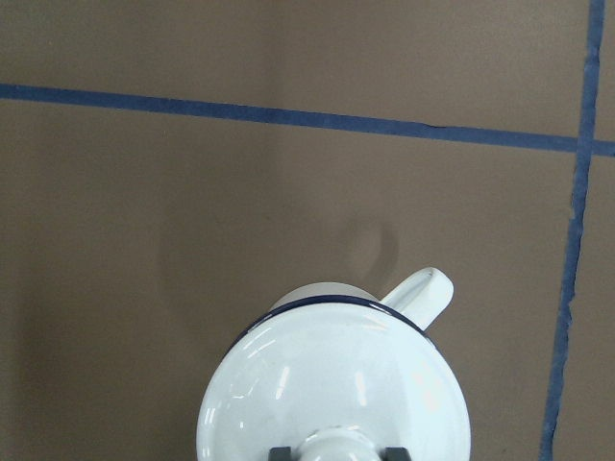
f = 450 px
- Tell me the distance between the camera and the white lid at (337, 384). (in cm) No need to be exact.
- 16cm.
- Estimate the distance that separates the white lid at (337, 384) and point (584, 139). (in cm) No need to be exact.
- 24cm.
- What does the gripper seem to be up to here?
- It seems to be putting a lid on a container or taking it off.
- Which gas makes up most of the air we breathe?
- Nitrogen
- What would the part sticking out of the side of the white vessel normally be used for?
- Holding and lifting it
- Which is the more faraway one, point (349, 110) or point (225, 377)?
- Point (349, 110).
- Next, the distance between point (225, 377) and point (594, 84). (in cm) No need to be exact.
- 29cm.
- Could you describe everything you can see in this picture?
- The view looks down on a shiny white round piece with a rounded knob, resting over a white vessel with a dark blue rim and a handle. Around it is a brownish tiled surface crossed by blue lines. Dark gripper tips are just visible at the bottom edge.
